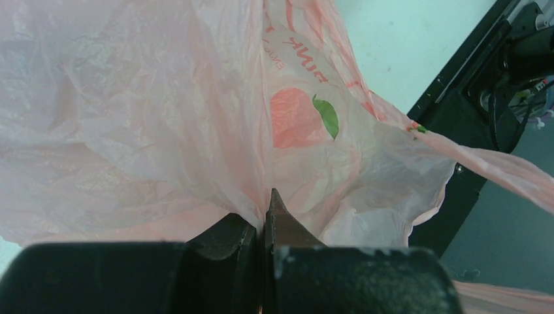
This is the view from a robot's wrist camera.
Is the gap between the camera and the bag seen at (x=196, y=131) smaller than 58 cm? yes
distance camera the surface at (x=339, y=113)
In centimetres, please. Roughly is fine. ~29 cm
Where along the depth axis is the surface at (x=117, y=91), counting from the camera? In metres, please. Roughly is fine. ~0.26 m
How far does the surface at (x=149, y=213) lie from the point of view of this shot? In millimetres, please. ~270 mm
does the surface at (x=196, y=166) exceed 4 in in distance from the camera yes
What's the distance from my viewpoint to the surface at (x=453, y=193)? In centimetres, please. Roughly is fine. ~38 cm
